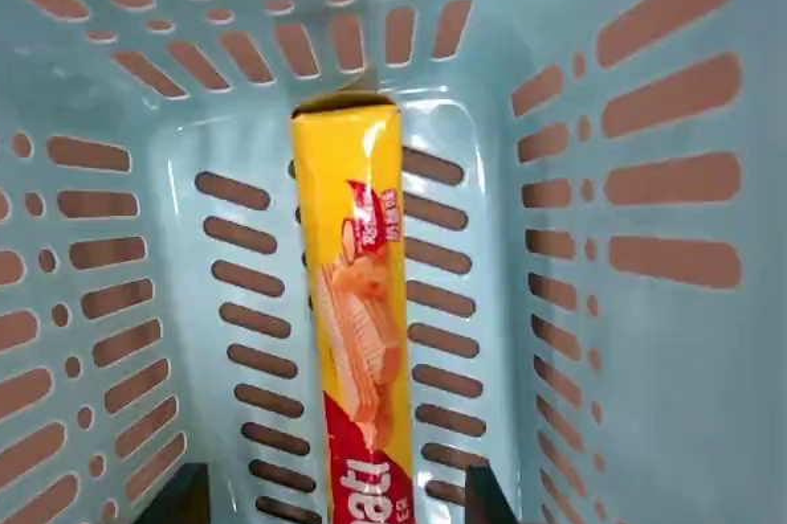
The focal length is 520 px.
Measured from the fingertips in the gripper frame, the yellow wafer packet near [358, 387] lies 0.6 centimeters to the right, 2.6 centimeters up and 1.0 centimeters forward.
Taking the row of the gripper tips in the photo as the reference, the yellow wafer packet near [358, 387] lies above it.
